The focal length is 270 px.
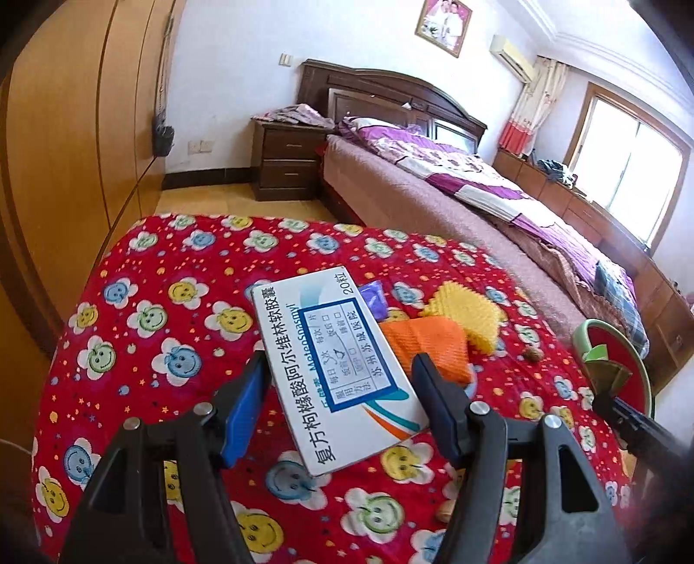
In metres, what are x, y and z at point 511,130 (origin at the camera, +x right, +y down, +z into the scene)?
(2.086, -1.949, 2.414)

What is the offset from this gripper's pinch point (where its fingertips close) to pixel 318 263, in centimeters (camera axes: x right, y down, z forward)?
(-2.7, -6.0, 15.4)

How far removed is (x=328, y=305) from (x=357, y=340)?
0.02 metres

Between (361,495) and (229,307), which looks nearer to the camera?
(361,495)

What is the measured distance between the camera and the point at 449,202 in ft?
3.19

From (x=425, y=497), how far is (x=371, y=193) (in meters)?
1.23

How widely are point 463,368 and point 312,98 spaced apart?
197.1 cm

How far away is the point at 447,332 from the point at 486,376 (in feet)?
0.24

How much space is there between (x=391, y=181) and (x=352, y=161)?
332 millimetres

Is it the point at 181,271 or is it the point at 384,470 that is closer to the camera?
the point at 384,470

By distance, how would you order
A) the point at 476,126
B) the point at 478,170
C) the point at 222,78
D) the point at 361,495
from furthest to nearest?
the point at 476,126
the point at 478,170
the point at 222,78
the point at 361,495

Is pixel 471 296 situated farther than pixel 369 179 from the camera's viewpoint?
No

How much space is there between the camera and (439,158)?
5.225ft

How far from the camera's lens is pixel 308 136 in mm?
1449

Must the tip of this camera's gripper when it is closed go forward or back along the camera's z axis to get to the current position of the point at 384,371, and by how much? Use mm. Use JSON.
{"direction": "back", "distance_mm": 30}

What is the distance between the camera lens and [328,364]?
0.330 ft

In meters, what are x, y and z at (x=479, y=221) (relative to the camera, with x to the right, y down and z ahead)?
(0.517, -0.248, 0.899)

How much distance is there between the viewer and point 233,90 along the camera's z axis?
127.9 cm

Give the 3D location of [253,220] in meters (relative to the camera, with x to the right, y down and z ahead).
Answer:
(-0.116, -0.087, 0.325)

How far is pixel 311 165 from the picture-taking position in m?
1.58

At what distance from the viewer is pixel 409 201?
1.00m

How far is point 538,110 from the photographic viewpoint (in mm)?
2073

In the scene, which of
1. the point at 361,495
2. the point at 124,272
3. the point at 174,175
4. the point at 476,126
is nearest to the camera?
the point at 361,495

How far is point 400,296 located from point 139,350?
0.25 meters

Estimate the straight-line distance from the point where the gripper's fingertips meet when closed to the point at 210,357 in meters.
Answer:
0.11

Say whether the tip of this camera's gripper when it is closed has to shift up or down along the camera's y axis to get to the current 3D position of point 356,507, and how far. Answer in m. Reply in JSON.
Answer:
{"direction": "down", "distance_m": 0.094}

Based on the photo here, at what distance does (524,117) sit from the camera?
7.330 feet
